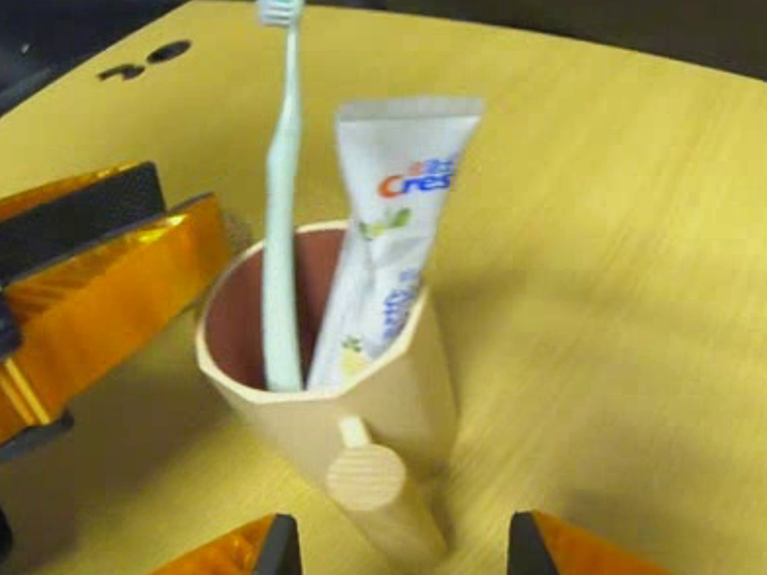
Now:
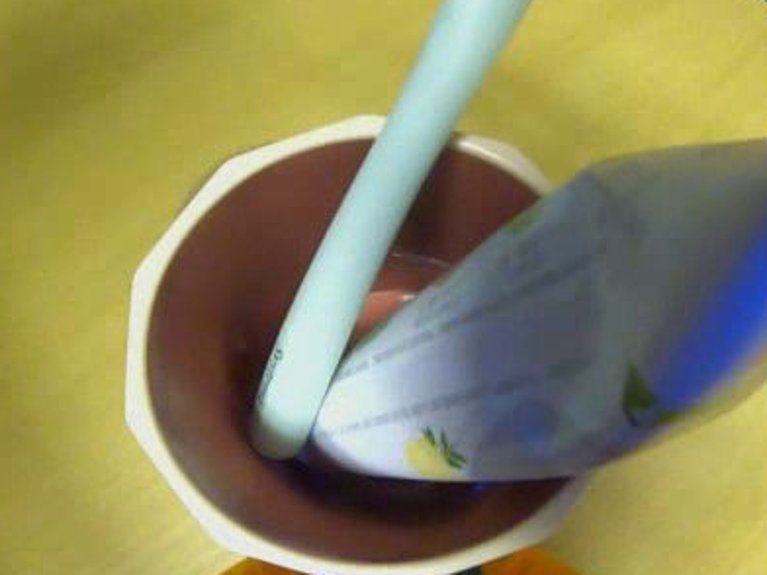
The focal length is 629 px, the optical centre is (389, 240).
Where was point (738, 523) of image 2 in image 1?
[561, 379]
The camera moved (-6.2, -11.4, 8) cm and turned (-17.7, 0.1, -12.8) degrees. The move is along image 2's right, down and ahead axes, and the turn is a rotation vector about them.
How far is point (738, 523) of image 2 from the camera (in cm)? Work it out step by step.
Match in image 1: (561, 379)
Lens distortion: too large to triangulate
Depth by eye ≈ 18.0 cm
